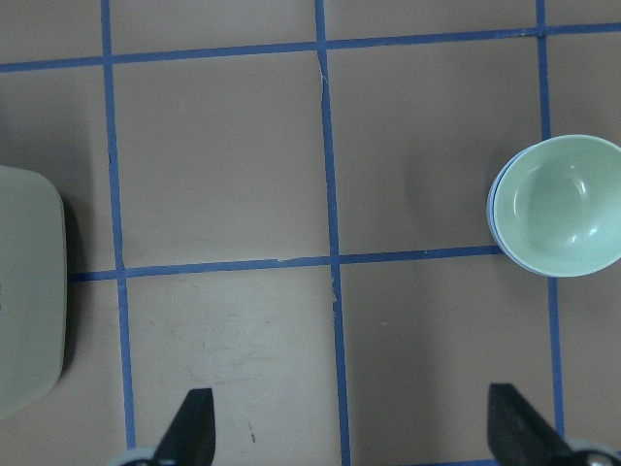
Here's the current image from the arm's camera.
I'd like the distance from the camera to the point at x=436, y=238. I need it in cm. Roughly 50 cm.
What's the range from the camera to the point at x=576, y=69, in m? Roughly 0.49 m.
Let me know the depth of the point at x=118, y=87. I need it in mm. Roughly 493 mm.
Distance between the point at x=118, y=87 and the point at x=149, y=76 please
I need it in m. Roughly 0.04 m.
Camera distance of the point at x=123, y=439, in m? Roughly 0.52 m.
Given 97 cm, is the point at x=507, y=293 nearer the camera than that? Yep.
